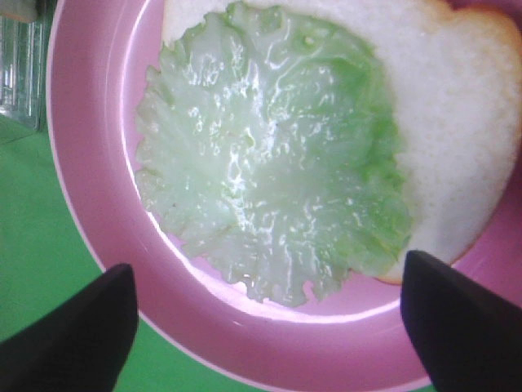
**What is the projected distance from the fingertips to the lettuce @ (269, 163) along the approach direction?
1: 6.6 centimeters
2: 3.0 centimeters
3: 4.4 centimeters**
3

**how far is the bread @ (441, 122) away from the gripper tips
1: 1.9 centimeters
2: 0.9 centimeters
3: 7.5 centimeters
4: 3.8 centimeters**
3

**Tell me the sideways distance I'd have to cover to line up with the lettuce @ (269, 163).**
right by 0.4 centimeters

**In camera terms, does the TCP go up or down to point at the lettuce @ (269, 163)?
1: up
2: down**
1

